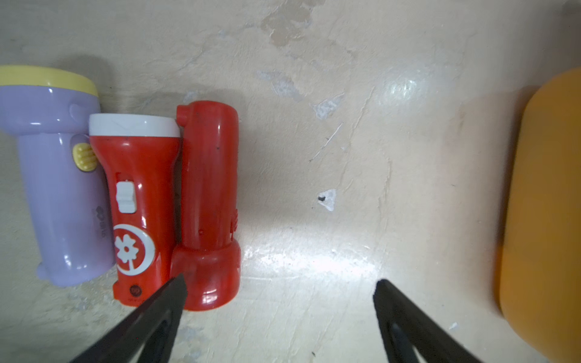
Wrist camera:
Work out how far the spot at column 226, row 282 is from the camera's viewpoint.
5.0 in
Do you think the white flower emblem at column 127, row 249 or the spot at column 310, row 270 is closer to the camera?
the white flower emblem at column 127, row 249
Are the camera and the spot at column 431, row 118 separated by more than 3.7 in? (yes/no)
yes
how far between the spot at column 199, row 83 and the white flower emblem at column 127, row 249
4.6 in
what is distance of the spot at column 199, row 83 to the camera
6.2 in
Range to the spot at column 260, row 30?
6.3 in
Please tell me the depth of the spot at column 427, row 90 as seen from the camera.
6.9 in
